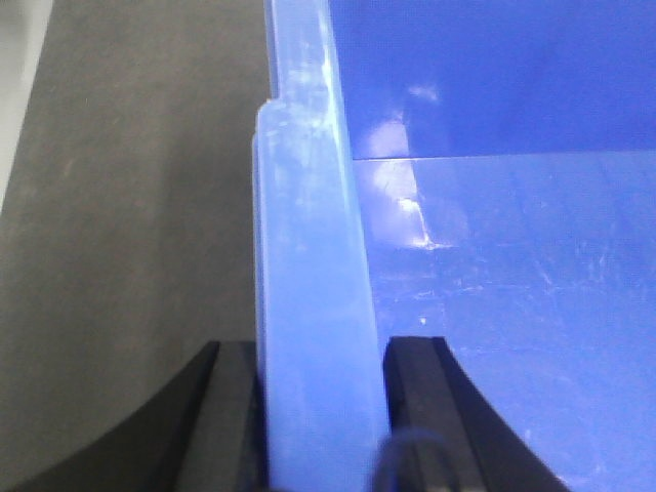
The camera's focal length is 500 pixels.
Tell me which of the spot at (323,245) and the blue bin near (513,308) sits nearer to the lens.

The nearer to the camera, of the spot at (323,245) and the blue bin near (513,308), is the spot at (323,245).

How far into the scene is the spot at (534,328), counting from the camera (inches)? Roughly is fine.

The distance between the camera and the spot at (534,328) comes out to 11 inches.

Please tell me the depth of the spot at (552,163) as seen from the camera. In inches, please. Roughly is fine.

The spot at (552,163) has a depth from the camera of 13 inches.

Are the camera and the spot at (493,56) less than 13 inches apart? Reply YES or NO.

YES

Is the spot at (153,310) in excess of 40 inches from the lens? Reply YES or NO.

NO

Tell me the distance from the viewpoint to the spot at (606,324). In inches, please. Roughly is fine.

By my estimate, the spot at (606,324) is 11 inches from the camera.

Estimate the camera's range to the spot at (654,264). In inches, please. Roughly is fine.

The range from the camera to the spot at (654,264) is 9 inches.

